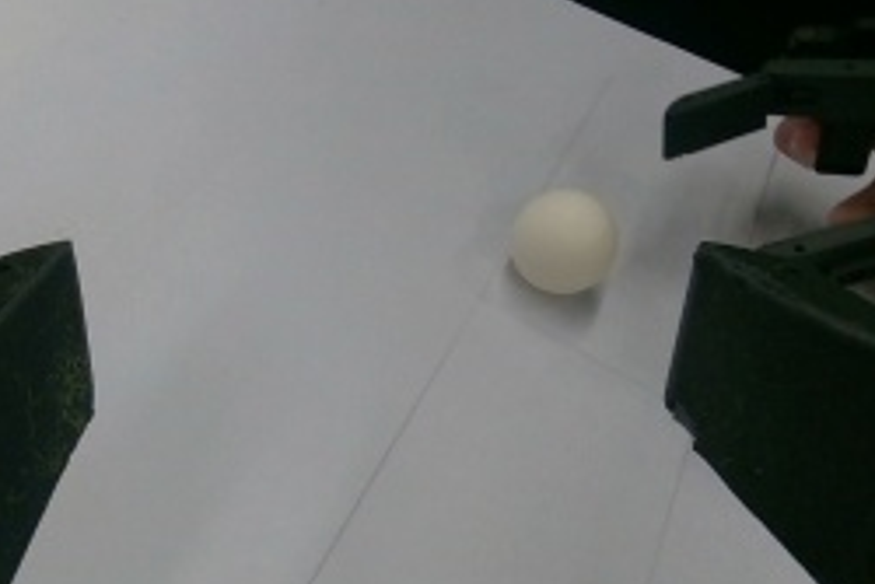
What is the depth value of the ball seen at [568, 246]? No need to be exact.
It's about 28 centimeters away.
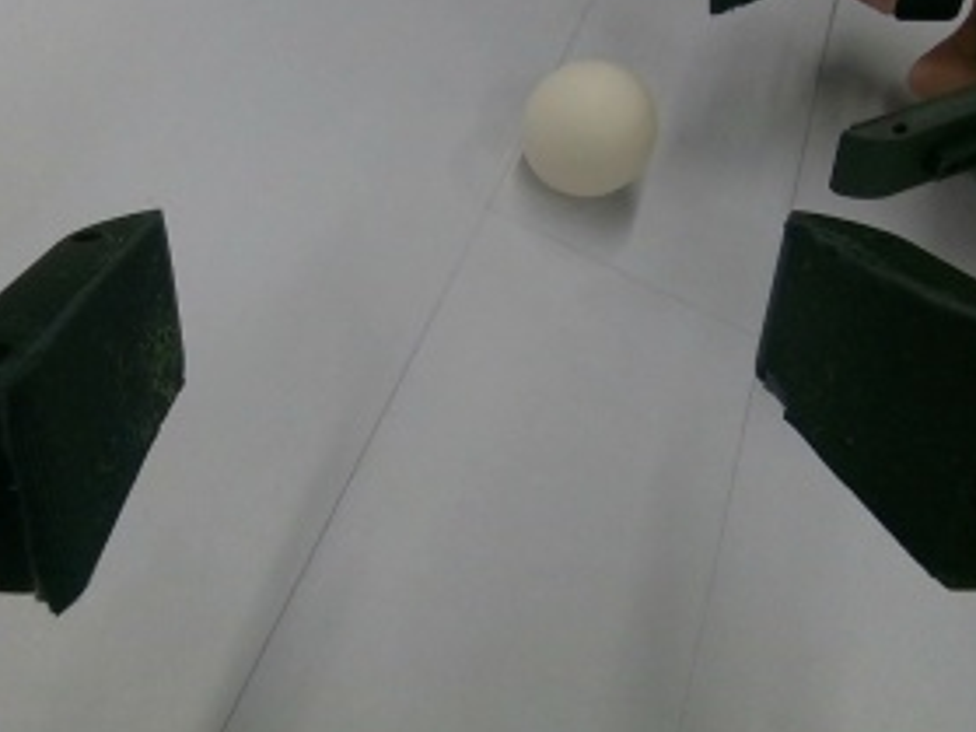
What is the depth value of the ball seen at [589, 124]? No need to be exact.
It's about 21 centimeters away.
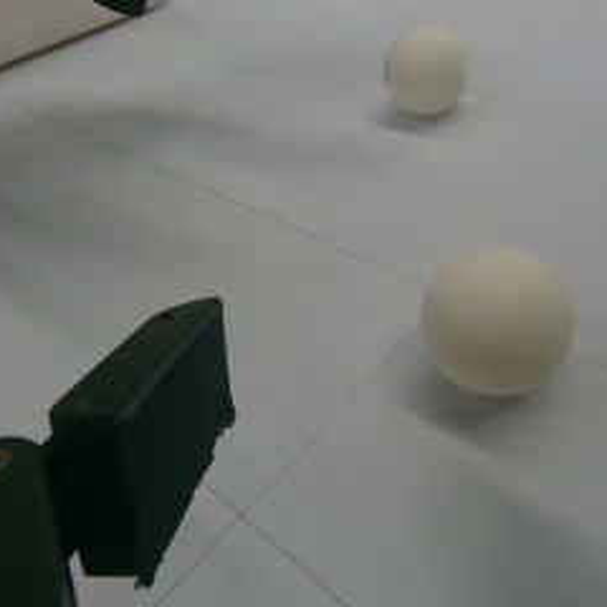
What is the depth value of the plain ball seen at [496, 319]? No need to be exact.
It's about 13 centimeters away.
